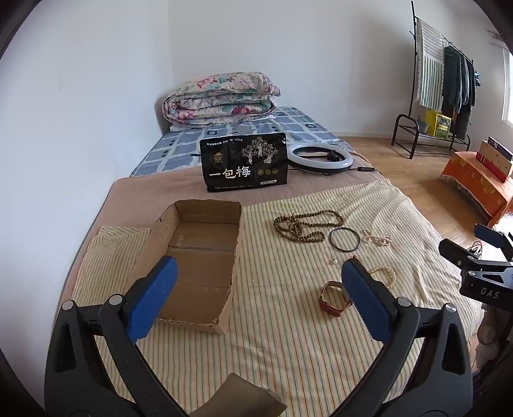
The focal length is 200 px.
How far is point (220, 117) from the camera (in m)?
1.150
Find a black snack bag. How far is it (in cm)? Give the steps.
Location: (246, 161)
Edges: (201, 165), (287, 157)
Span in pixels = sqrt((287 - 201)**2 + (165 - 157)**2) = 86 px
Physical span ~ 23.4 cm
Distance from the camera = focal length * physical span / span in pixels = 200 * 23.4 / 86 = 54.4 cm
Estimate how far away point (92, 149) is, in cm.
47.6
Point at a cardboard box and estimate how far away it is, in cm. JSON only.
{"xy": [198, 232], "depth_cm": 42.2}
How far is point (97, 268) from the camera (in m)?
0.326
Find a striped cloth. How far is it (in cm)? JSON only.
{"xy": [280, 344], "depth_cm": 23.6}
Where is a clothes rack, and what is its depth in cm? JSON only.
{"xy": [407, 128], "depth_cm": 150.9}
